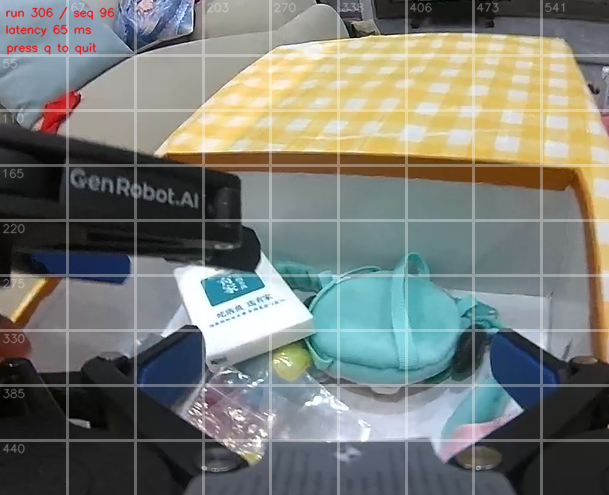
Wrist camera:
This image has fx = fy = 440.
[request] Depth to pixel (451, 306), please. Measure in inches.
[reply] About 10.6 inches.
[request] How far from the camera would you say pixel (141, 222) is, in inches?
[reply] 3.8 inches.
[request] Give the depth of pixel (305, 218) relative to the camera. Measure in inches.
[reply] Maybe 12.3 inches.
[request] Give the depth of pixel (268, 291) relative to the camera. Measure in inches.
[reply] Close to 11.2 inches.
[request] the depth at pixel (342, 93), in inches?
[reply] Somewhere near 24.2 inches.
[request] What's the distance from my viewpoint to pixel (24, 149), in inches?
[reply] About 3.1 inches from the camera.
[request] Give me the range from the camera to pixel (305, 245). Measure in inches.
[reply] Pixel (305, 245) sits about 13.1 inches away.
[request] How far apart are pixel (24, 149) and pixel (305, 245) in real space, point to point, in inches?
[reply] I get 10.2 inches.
